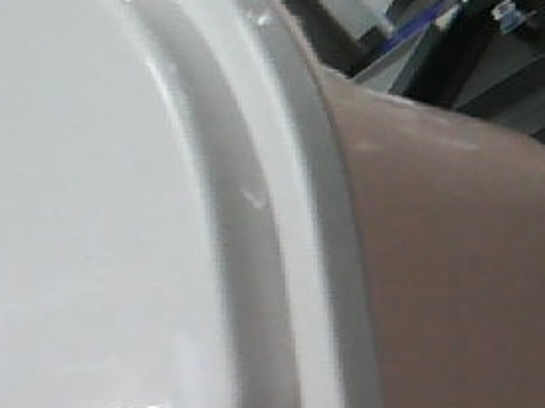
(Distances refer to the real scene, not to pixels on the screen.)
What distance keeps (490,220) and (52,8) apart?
0.251ft

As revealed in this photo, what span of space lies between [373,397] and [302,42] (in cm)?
5.4

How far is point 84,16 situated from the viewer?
147 mm

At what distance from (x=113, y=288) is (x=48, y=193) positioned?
0.021m

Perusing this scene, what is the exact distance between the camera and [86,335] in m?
0.135

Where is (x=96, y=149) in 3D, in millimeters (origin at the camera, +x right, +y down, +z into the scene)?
(-25, -8, 138)

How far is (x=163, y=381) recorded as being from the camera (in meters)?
0.124

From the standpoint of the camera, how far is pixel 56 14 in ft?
0.494

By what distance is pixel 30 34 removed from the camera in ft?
0.504

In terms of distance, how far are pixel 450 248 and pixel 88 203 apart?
54 millimetres

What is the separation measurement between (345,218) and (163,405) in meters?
0.033

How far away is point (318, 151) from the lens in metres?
0.131

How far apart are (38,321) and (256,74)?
0.048 metres

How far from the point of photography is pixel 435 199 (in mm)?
150

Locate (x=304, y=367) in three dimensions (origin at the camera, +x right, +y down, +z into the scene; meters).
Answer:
(0.004, 0.020, 0.116)

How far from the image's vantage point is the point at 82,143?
0.460 feet

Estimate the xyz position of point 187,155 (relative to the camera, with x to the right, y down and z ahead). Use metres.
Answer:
(-0.011, -0.006, 0.126)

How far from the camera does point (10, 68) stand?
155 mm
